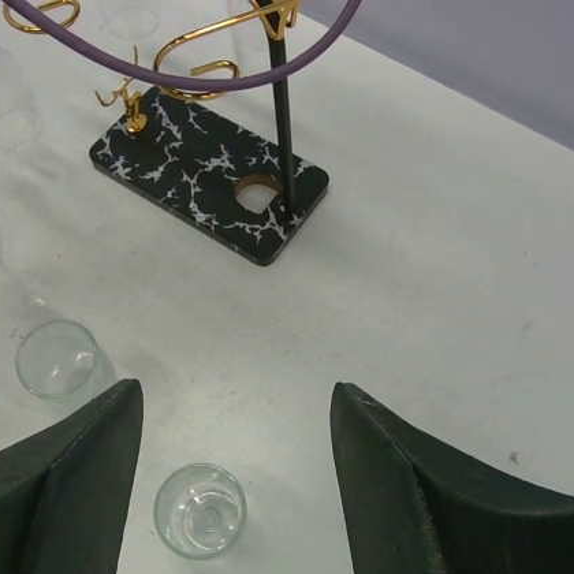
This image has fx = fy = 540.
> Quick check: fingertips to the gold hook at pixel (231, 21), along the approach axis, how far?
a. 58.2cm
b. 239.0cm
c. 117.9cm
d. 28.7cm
d
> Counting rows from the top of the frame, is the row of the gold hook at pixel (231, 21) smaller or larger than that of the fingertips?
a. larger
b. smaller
b
